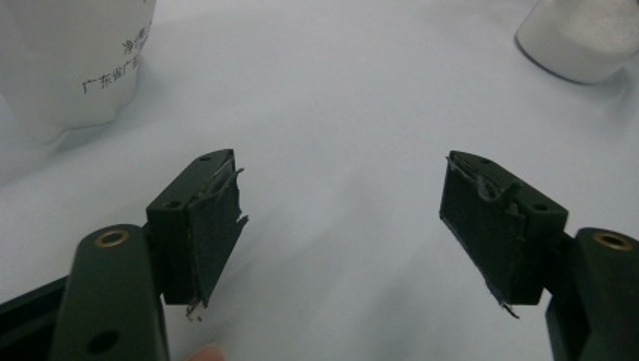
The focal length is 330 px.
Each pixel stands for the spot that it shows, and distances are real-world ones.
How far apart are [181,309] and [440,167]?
0.131 m

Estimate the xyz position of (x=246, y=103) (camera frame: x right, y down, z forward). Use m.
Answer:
(-0.036, -0.039, 0.163)

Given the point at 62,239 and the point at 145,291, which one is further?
the point at 62,239

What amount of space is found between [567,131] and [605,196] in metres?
0.051

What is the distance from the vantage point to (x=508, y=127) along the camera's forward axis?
0.654ft

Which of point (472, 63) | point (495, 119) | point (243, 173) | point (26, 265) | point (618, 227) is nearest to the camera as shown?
point (26, 265)

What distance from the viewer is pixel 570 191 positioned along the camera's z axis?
0.176 meters

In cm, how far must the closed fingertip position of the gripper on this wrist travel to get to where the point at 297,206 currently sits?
3.1

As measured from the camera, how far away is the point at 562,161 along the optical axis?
190mm

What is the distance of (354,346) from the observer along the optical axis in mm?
108

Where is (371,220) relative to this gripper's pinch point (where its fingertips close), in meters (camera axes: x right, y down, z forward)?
(0.012, 0.015, 0.027)

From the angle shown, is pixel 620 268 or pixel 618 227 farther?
pixel 618 227

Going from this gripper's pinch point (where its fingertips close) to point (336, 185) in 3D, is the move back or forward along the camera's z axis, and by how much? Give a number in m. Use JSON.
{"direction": "forward", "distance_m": 0.033}

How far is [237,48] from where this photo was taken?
187 mm

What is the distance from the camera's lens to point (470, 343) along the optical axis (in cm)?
11.7

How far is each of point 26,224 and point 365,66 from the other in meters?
0.180

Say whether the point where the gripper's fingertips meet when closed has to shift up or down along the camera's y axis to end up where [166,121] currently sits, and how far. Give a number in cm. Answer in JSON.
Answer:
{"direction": "up", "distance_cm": 2.9}

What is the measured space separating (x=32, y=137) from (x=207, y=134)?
0.064m

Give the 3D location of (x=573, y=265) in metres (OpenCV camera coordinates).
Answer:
(0.051, 0.017, 0.065)

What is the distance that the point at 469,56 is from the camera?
0.792 ft

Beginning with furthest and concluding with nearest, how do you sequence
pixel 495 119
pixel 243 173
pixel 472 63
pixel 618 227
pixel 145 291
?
pixel 472 63
pixel 495 119
pixel 618 227
pixel 243 173
pixel 145 291

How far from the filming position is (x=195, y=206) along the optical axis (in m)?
0.072

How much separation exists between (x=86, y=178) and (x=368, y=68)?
159 millimetres

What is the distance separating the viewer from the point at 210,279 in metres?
0.080

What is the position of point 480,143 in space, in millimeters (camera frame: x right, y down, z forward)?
(90, -21, 184)

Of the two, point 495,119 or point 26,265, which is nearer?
point 26,265

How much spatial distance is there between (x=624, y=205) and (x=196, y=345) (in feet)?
0.735
